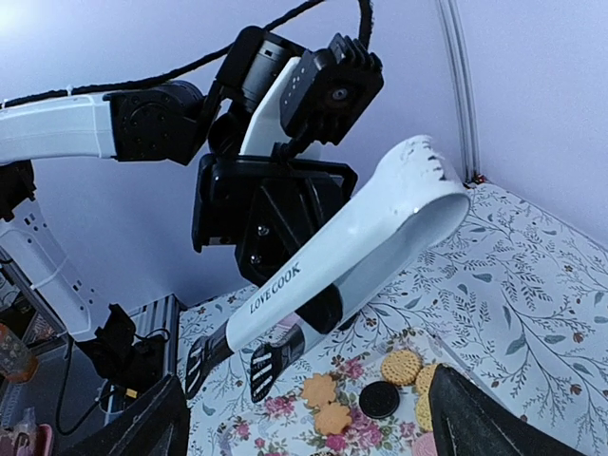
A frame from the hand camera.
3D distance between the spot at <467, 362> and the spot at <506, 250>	219 millimeters
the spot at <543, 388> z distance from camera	263 millimeters
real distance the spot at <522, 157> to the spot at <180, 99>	598 millimeters
